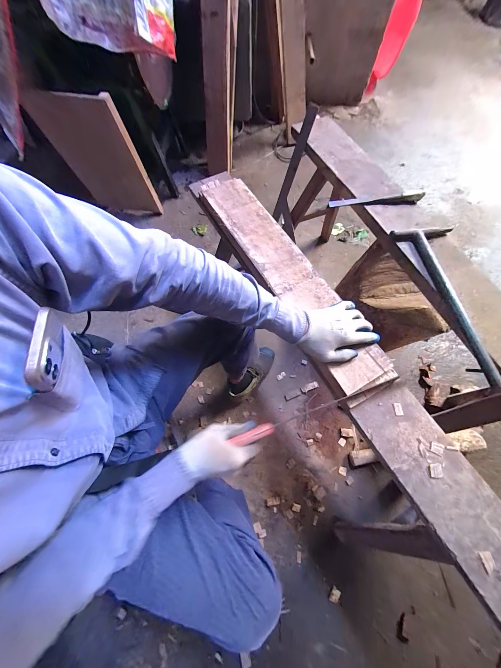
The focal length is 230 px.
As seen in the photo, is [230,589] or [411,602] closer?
[230,589]

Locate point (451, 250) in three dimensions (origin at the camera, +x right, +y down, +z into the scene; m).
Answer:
(0.517, -0.214, 0.581)

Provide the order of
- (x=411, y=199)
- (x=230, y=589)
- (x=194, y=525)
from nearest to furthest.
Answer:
(x=230, y=589), (x=194, y=525), (x=411, y=199)

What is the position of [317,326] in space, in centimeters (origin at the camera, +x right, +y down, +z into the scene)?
(12.6, -1.4, 42.6)

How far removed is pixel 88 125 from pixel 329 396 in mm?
1453

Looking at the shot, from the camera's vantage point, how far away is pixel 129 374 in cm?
46.4

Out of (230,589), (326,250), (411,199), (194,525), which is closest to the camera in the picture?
(230,589)

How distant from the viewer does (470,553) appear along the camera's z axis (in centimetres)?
36.2

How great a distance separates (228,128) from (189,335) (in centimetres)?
140.5

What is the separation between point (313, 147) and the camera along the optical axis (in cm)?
74.4

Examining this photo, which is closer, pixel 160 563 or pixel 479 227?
pixel 160 563

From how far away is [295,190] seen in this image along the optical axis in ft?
4.566

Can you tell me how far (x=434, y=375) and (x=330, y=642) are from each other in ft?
3.121

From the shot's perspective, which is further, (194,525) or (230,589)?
(194,525)

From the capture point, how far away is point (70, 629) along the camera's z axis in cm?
67.1

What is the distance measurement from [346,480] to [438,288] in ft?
2.250

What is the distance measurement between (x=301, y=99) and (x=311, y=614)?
7.491 ft

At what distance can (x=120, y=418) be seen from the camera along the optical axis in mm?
390

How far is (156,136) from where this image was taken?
3.479 feet

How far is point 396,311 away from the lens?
67.6 cm

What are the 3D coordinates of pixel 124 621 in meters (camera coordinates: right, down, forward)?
(-0.384, 0.874, 0.688)

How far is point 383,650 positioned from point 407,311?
96.6 centimetres

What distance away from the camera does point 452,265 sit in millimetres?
568
